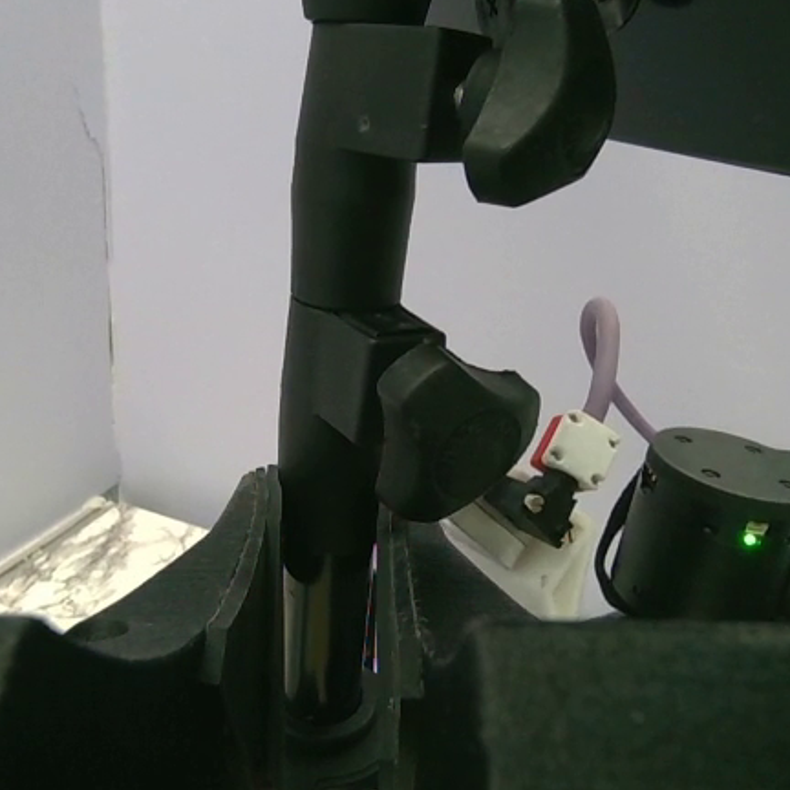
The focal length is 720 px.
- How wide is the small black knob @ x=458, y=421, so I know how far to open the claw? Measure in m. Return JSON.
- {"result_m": 0.022}
